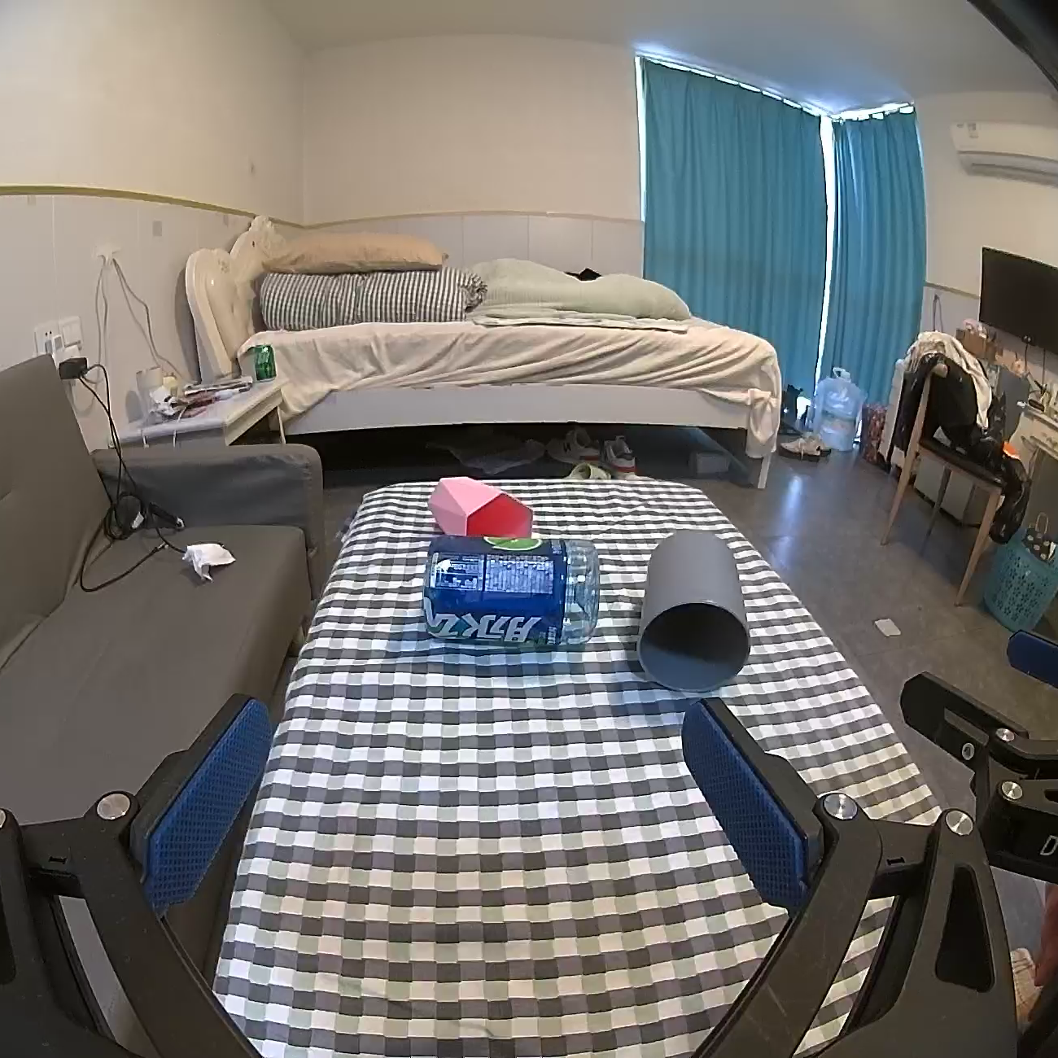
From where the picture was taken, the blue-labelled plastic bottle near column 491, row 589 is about 31 cm away.
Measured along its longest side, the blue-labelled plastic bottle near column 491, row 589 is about 11 cm.
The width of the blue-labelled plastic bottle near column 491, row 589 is 7 cm.
